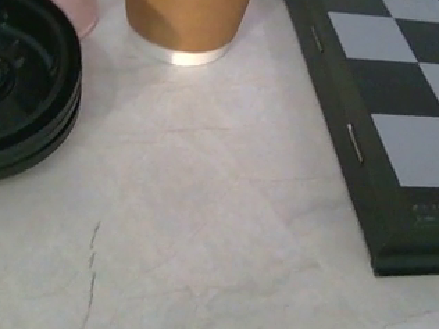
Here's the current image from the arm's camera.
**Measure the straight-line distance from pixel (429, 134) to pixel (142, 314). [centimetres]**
14.5cm

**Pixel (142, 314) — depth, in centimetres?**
21.0cm

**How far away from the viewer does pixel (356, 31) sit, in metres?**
0.287m

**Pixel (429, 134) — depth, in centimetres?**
24.3cm

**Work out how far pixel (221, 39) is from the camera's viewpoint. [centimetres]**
29.7cm

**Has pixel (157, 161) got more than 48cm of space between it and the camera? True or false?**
false

